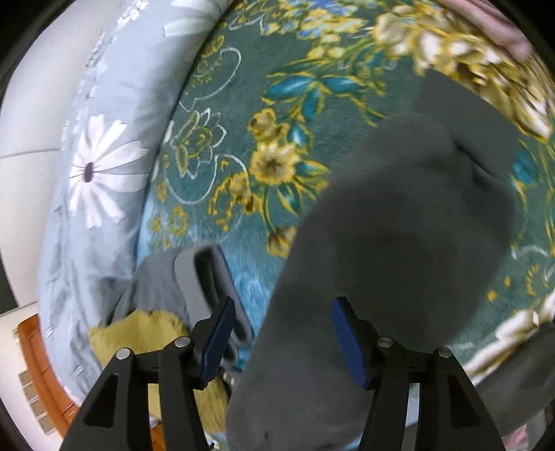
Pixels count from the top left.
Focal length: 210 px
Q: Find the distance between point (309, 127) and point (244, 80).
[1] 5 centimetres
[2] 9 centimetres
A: 2
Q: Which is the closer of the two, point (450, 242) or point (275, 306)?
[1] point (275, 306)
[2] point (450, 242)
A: 2
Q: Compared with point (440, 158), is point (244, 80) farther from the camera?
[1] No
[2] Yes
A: 2
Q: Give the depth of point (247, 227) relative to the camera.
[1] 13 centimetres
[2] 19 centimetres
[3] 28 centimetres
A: 2
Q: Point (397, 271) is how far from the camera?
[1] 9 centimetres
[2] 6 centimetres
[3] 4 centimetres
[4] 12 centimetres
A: 4
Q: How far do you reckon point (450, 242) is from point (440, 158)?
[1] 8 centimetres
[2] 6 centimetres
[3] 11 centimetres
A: 2
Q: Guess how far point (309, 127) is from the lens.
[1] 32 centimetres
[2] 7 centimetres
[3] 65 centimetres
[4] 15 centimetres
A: 4
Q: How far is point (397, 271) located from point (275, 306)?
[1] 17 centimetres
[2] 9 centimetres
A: 2
